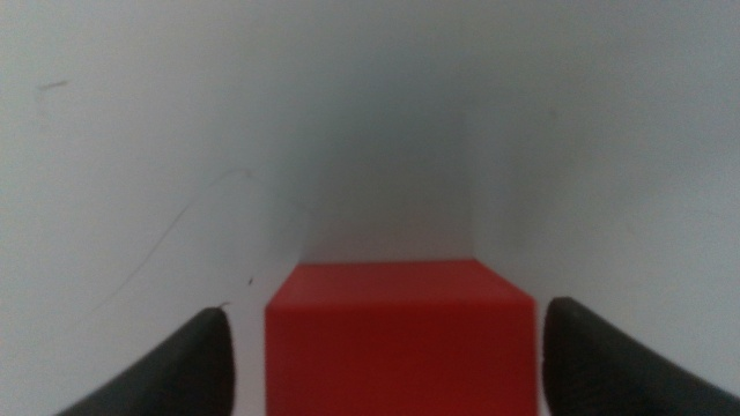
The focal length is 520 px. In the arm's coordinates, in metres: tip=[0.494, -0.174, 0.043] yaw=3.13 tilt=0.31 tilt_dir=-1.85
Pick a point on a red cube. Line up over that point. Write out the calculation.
Red cube: pixel (399, 339)
Going straight down, the gripper lands at: (386, 344)
Offset right in the picture ≈ 0.001 m
Offset up in the picture ≈ 0.004 m
Picture right, in the arm's axes = (cos(yaw), sin(yaw)) = (cos(3.13), sin(3.13)) = (-1.000, 0.012)
Picture up, in the arm's axes = (-sin(yaw), cos(yaw)) = (-0.012, -1.000)
Move = offset right × picture right + offset up × picture up = 0.001 × (-1.000, 0.012) + 0.004 × (-0.012, -1.000) = (-0.001, -0.004) m
Goal = tip + move = (0.494, -0.174) + (-0.001, -0.004) = (0.493, -0.178) m
Length of the move = √((-0.001)² + (-0.004)²) = 0.004 m
Lined up already (within 0.02 m)? 0.004 < 0.02, so yes
